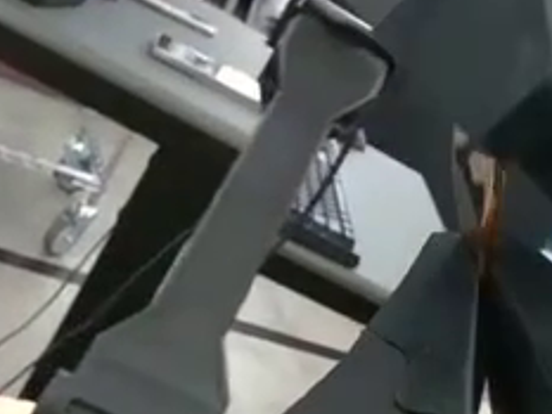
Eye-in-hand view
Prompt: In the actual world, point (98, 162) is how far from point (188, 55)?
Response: 1.590m

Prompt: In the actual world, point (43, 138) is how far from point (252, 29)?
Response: 1.357m

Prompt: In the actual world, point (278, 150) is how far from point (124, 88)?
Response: 0.333m

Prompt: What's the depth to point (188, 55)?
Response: 0.855m

